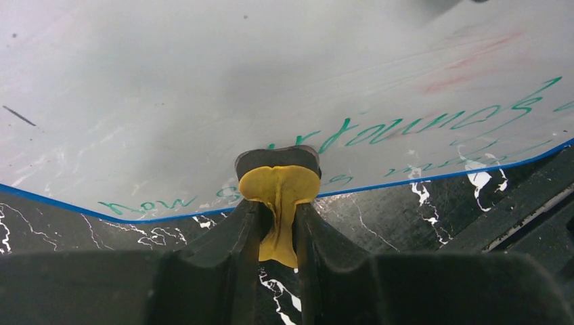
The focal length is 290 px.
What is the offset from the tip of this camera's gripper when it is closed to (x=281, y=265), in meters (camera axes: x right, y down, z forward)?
(0.003, 0.058, 0.070)

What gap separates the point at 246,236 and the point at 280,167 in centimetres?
3.8

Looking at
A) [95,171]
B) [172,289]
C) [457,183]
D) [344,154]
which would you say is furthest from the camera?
[457,183]

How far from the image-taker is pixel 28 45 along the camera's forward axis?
7.3cm

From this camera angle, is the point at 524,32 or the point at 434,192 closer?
the point at 524,32

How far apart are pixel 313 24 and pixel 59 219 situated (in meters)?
0.242

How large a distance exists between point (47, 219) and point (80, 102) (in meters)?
0.185

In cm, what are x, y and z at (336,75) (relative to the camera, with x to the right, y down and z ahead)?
(1.8, -3.0, 9.7)

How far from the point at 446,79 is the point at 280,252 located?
4.09 inches

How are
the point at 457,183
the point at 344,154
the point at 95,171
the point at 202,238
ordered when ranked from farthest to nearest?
the point at 457,183 → the point at 344,154 → the point at 95,171 → the point at 202,238

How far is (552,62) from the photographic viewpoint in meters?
0.105

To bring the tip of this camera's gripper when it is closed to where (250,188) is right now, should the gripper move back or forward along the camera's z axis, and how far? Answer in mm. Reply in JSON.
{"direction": "back", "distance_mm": 27}

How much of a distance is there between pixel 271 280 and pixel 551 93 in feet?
0.644

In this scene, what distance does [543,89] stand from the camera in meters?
0.120

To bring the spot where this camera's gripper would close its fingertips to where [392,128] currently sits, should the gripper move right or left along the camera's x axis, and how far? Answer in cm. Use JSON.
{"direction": "right", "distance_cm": 5.2}

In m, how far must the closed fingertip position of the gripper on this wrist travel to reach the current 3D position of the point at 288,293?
0.108

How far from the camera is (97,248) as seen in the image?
0.222 m

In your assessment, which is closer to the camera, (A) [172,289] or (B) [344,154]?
(A) [172,289]

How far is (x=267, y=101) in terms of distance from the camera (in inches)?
4.04

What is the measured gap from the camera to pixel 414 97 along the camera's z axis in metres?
0.114

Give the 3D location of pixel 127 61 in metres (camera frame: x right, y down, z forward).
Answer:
(-0.043, -0.029, 0.081)

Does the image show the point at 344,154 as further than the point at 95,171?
Yes

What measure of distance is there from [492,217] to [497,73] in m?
0.151

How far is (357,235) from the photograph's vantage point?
0.218 meters

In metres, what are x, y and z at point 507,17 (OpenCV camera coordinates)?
(0.067, -0.044, 0.085)

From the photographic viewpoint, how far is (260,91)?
0.319ft

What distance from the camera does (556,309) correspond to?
0.100 feet
